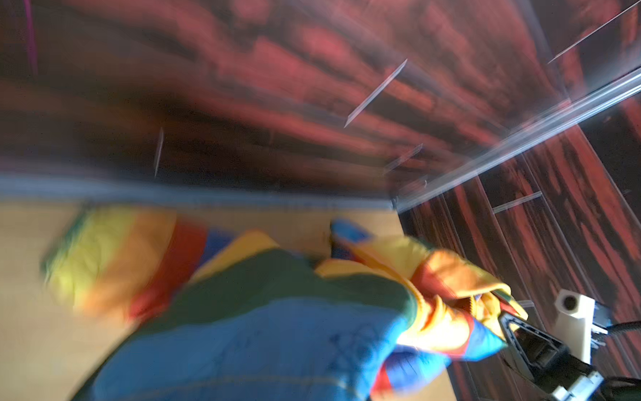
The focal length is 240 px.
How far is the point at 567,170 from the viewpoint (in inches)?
21.47

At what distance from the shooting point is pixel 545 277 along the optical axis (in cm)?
56.4

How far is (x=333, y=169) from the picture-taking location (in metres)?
0.535

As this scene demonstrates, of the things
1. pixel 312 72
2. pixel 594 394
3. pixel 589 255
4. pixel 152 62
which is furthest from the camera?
pixel 589 255

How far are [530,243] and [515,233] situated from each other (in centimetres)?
3.8

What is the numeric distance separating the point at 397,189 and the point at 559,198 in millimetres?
387

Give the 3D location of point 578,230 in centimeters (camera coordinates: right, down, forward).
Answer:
(57.6, 6.2, 52.5)

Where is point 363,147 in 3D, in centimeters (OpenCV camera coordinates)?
(8.3, -9.4, 46.4)

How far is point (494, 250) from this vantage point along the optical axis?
0.648 metres

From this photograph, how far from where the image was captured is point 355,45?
25.7cm

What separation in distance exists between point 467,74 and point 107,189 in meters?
0.564

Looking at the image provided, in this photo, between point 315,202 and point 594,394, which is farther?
point 315,202

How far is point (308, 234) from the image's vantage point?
0.581m

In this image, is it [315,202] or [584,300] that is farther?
[315,202]

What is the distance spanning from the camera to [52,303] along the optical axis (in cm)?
30.8

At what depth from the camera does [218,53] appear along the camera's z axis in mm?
234

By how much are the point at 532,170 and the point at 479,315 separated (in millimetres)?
447

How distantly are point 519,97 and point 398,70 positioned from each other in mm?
299

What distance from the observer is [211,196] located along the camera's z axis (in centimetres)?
47.9

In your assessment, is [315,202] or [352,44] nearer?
[352,44]

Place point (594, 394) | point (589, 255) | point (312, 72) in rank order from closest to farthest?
1. point (312, 72)
2. point (594, 394)
3. point (589, 255)

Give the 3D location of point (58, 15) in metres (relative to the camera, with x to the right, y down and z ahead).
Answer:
(-0.194, -0.128, 0.186)

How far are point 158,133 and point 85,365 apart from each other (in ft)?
0.932
